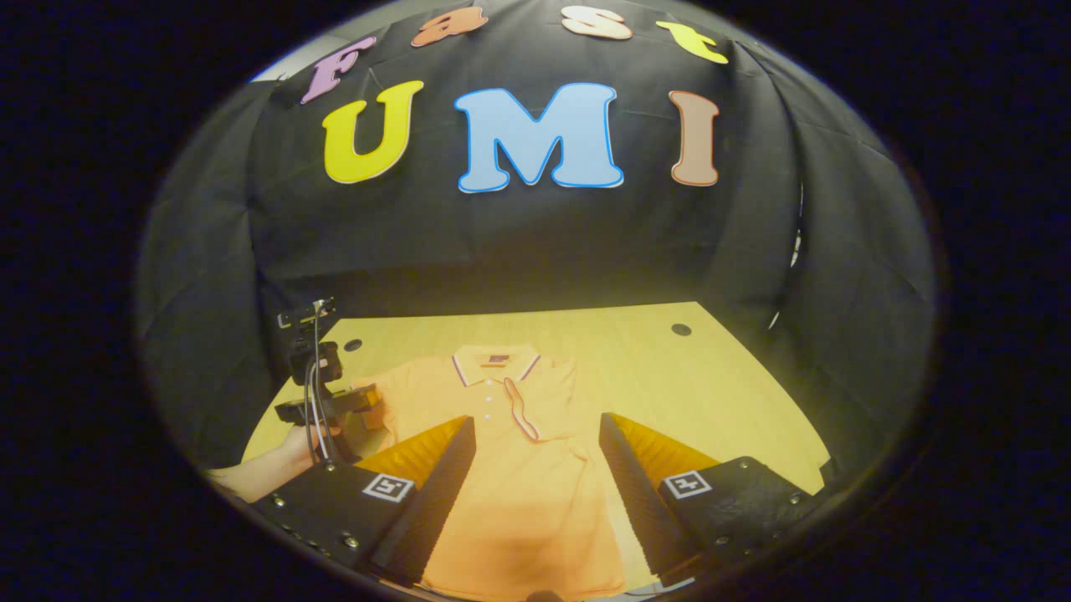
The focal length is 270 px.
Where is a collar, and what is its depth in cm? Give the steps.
Position in the image: (515, 356)
Opposite edges: (455, 366), (534, 365)
Size in pixels = sqrt((534 - 455)**2 + (366 - 365)**2) = 79 px
Physical size ~ 15.8 cm
Depth = focal length * physical size / size in pixels = 270 * 15.8 / 79 = 54.0 cm
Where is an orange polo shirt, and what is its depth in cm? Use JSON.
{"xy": [552, 507], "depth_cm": 25.6}
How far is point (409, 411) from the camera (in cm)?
38.7
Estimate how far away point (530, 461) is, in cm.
32.7
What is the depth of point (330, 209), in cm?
49.1
